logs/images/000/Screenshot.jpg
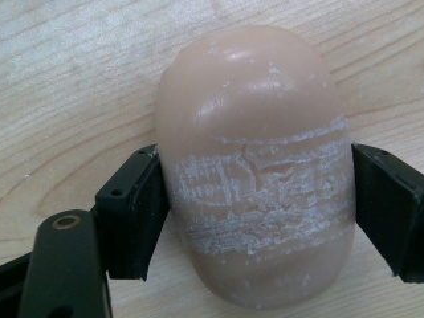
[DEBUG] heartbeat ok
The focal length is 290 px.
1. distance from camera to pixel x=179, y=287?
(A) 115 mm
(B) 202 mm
A
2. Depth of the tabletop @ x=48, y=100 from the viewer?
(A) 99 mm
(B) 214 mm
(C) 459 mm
A
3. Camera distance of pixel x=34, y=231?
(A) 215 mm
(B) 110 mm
B
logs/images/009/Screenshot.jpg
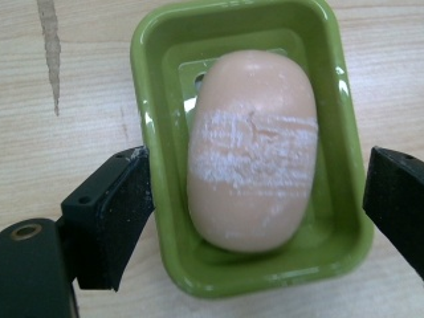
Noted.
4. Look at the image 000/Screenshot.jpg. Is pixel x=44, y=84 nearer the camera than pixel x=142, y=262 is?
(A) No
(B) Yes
A
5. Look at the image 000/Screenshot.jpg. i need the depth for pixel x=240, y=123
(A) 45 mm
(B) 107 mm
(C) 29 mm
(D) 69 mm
D
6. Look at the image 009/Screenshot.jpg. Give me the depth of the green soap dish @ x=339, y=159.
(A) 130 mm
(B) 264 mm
A
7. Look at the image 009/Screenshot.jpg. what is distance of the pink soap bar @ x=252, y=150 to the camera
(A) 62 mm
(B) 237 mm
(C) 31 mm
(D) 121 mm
D
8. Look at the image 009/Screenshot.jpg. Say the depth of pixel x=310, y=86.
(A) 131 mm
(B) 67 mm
A
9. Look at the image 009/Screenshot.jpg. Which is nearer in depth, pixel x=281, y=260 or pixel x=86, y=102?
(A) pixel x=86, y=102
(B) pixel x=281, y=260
B
